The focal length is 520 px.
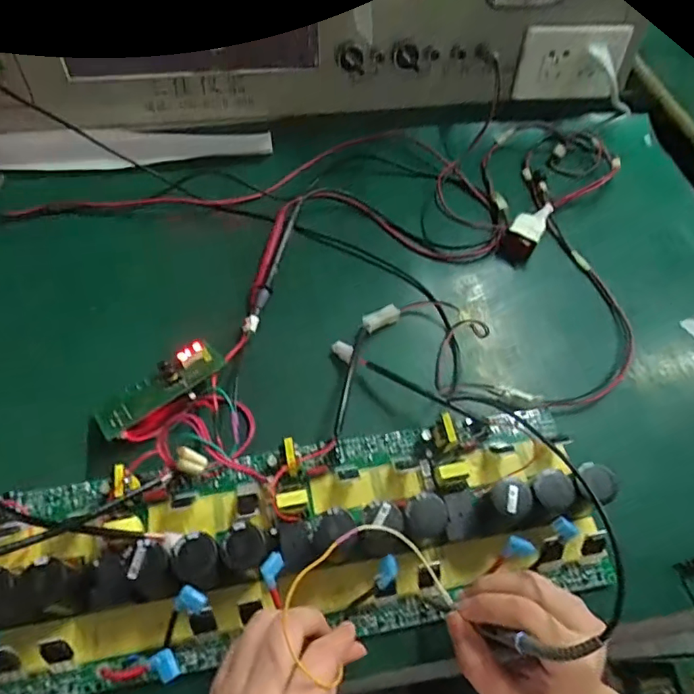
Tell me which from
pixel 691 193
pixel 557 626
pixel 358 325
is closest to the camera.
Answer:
pixel 557 626

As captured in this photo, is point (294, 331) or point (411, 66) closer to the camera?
point (294, 331)

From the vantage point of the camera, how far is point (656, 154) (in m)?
0.57

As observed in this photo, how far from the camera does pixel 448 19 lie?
0.52 metres

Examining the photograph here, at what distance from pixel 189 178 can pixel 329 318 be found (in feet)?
0.74

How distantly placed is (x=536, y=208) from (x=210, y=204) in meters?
0.34

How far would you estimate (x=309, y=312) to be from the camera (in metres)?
0.47

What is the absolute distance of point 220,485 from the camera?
40.1 cm

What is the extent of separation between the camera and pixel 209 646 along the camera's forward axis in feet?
1.14

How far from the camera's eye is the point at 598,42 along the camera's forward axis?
54.2cm

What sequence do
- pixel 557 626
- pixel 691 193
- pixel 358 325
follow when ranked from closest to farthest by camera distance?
pixel 557 626 < pixel 358 325 < pixel 691 193

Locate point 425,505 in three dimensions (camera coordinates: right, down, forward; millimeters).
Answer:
(53, 107, 351)

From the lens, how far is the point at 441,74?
1.816 ft

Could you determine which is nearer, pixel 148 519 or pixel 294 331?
pixel 148 519

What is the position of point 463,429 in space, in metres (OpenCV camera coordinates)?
(0.095, 0.067, 0.427)

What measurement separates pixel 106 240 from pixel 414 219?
318 millimetres

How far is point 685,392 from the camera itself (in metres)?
0.46

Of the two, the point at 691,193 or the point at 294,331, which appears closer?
the point at 294,331

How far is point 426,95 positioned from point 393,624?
511mm

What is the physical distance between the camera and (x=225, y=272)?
53.8cm

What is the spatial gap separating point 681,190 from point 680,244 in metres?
0.06

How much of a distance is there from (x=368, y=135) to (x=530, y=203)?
194 millimetres

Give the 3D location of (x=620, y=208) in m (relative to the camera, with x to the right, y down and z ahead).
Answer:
(0.323, -0.164, 0.617)
